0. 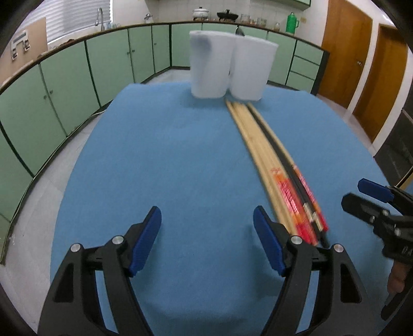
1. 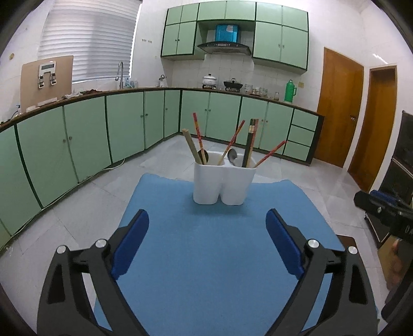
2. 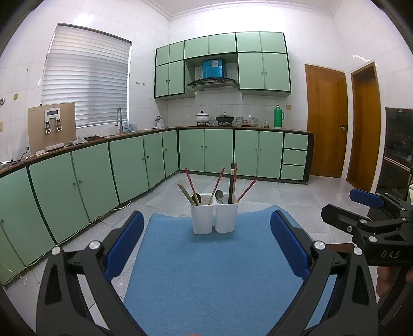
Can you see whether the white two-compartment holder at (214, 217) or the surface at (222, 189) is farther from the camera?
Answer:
The surface at (222, 189).
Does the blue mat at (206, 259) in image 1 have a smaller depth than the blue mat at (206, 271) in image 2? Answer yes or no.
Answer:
Yes.
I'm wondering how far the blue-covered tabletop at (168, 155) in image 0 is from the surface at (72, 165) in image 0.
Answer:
1.058 m.
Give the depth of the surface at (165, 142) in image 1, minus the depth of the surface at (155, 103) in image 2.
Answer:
-0.472 m.
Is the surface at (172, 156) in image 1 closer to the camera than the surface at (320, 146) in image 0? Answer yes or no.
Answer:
No.
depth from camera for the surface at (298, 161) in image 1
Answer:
2.039 m.
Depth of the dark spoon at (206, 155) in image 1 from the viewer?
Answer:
0.400 m.
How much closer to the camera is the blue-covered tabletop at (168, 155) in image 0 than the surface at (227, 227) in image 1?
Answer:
0.172 m.
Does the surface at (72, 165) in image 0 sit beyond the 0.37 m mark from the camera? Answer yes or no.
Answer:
Yes.
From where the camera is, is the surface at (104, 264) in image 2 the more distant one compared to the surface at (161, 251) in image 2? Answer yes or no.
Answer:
No.
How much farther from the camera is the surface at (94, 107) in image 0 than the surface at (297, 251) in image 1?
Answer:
0.994 m.
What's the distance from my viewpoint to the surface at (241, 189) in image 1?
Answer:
0.391 m.
